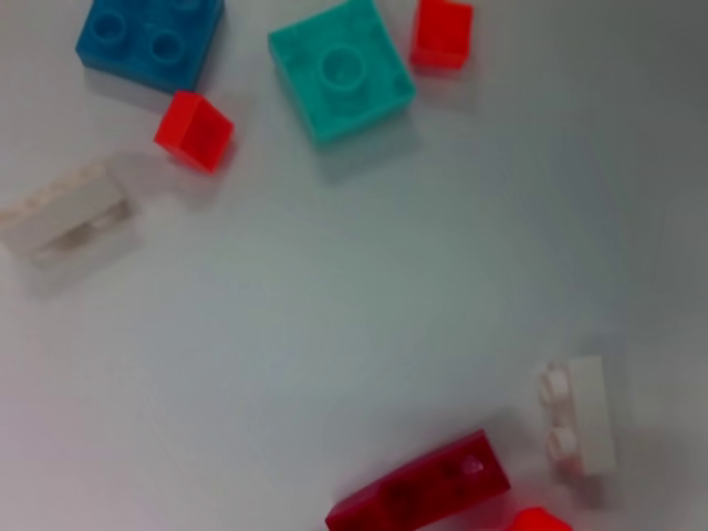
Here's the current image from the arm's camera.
How far into the scene is point column 397, row 108, counting from the camera? Reply in plain English.
Its depth is about 19.6 centimetres.

i need the depth for point column 104, row 306
Reply in plain English.
Point column 104, row 306 sits about 18.3 centimetres away.

What is the distance between the camera and point column 256, row 226? Reply in plain English.
19.1 centimetres.

